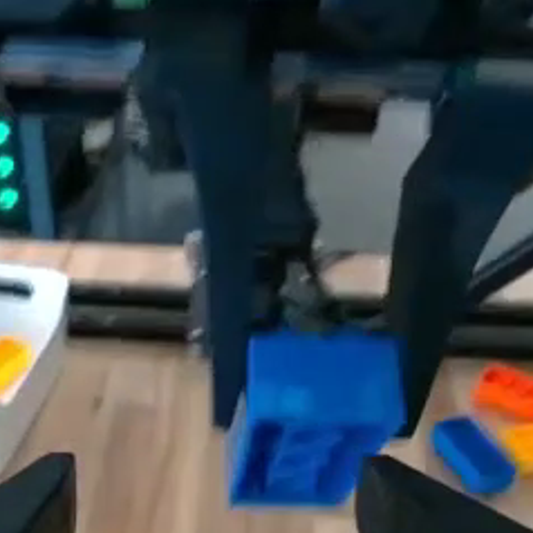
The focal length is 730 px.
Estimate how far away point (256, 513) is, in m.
0.528
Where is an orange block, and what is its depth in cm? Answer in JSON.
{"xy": [511, 393], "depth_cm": 60.4}
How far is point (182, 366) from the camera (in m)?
0.670
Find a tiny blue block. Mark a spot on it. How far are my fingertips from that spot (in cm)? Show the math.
Where the fingertips would meet: at (229, 492), depth ~ 11.0 cm
Tiny blue block: at (473, 455), depth ~ 54.4 cm
Ahead = object depth - fingertip depth = 54.4 - 11.0 = 43.4 cm
Right of the fingertips ~ 22.4 cm
Down from the fingertips ~ 4.9 cm
Distance = sqrt(ahead**2 + right**2 + down**2) = sqrt(43.4**2 + 22.4**2 + 4.9**2) = 49.1 cm
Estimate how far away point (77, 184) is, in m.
2.371
